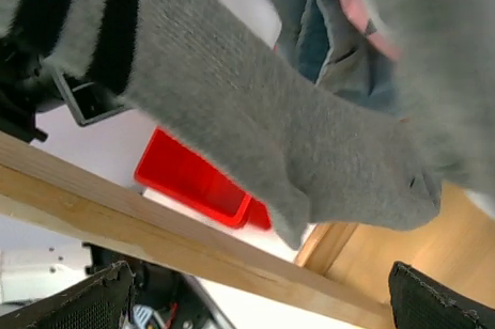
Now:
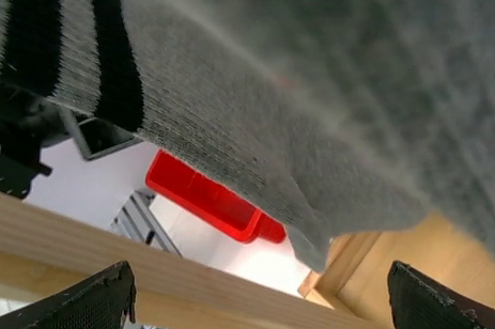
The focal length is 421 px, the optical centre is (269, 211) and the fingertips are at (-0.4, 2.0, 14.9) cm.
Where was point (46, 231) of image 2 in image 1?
[70, 175]
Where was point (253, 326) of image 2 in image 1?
[254, 274]
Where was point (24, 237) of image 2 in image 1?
[53, 175]
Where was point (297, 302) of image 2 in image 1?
[291, 265]
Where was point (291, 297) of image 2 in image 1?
[287, 262]
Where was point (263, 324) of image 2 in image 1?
[262, 273]
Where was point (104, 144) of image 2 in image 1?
[97, 110]
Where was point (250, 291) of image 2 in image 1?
[248, 248]
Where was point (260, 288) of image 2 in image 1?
[259, 250]
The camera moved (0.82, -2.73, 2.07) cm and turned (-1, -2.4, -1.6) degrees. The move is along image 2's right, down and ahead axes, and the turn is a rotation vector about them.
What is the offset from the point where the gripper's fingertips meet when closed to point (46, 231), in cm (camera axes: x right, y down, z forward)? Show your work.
In image 1: (70, 175)
Lens distortion: small
Corrected for the turn = (70, 175) rotated by (1, 2.4, 1.6) degrees = (92, 163)
Parallax in y = 163 - 231 = -68 px
Pixels from centre = 163 - 211 = -48 px
Depth = (focal length × move down - pixels from centre × move ahead) / parallax = (421 × (-2.73) - (-48) × 2.07) / (-68) = (-1149.33 - (-99.36)) / (-68) = -1049.97 / (-68) = 15.4 cm
Right of the camera = (x - centre x) × depth / focal length = (46 - 269) × 15.4 / 421 = -8.2 cm
Down from the camera = (y - centre y) × depth / focal length = (231 - 211) × 15.4 / 421 = 0.7 cm
From the fingertips = (right, down, depth) - fingertips = (-8.2, 0.7, 15.4) - (-0.4, 2.0, 14.9) = (-7.8, -1.3, 0.5) cm
If I closed now, would that point be between the fingertips? no
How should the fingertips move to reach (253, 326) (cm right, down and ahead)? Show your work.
In image 1: (254, 274)
Lens distortion: small
Corrected for the turn = (254, 274) rotated by (1, 2.4, 1.6) degrees = (270, 266)
Parallax in y = 266 - 326 = -60 px
Pixels from centre = 266 - 211 = 55 px
Depth = (focal length × move down - pixels from centre × move ahead) / parallax = (421 × (-2.73) - 55 × 2.07) / (-60) = (-1149.33 - 113.85) / (-60) = -1263.18 / (-60) = 21.1 cm
Right of the camera = (x - centre x) × depth / focal length = (253 - 269) × 21.1 / 421 = -0.8 cm
Down from the camera = (y - centre y) × depth / focal length = (326 - 211) × 21.1 / 421 = 5.8 cm
From the fingertips = (right, down, depth) - fingertips = (-0.8, 5.8, 21.1) - (-0.4, 2.0, 14.9) = (-0.4, 3.8, 6.2) cm
If I closed now, would that point be between the fingertips? no
